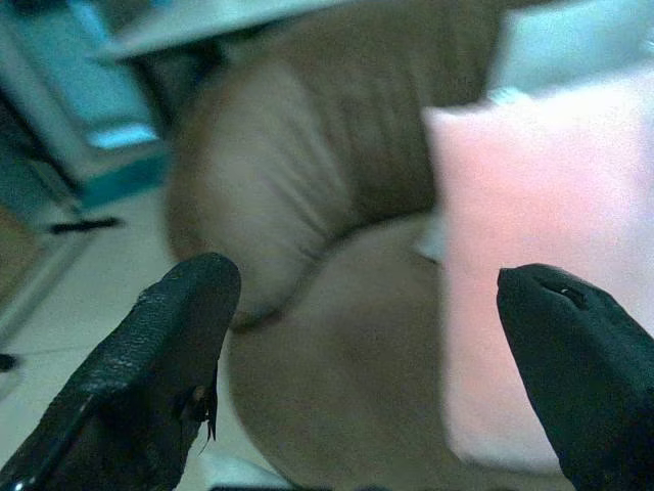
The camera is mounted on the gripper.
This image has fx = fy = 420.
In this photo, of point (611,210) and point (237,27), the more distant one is point (237,27).
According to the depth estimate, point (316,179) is 696 mm from the camera.
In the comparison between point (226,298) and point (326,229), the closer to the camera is point (226,298).
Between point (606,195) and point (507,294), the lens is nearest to point (507,294).
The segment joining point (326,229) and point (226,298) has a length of 637 mm.
